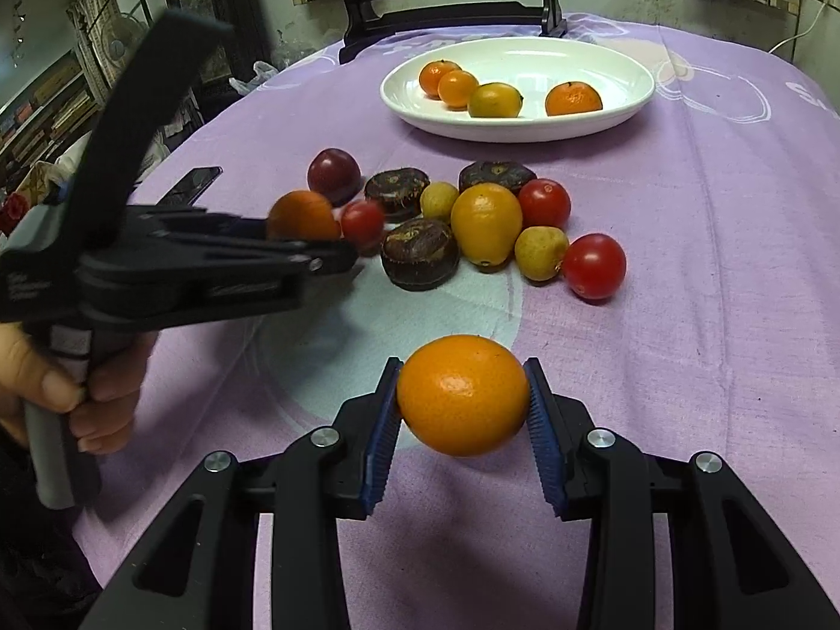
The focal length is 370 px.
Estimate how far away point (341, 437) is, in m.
0.074
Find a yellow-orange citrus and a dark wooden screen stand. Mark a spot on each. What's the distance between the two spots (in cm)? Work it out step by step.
Yellow-orange citrus: pixel (462, 395), depth ≈ 9.2 cm
Dark wooden screen stand: pixel (444, 9), depth ≈ 48.3 cm
Offset across the image ≈ 45.5 cm
Depth offset = 48.3 − 9.2 = 39.1 cm
Straight-line distance = √(offset across the image² + depth offset²) = √(45.5² + 39.1²) = 60.0 cm
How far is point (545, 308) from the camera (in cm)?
17.2
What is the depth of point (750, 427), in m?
0.112
